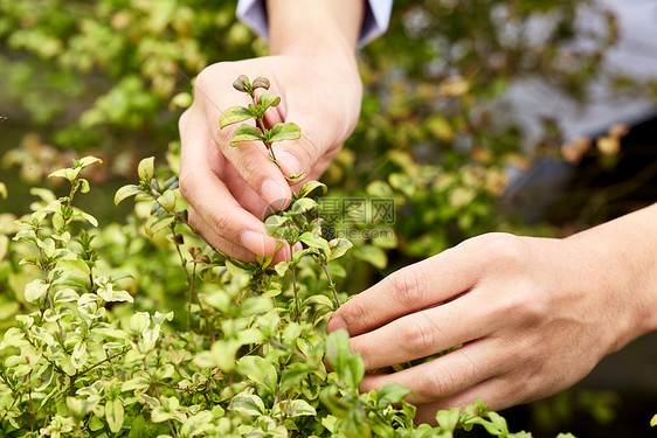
Operator: how wide the pinched plant sprig at (258, 119) is, in centimeters?
Robot: approximately 3 cm
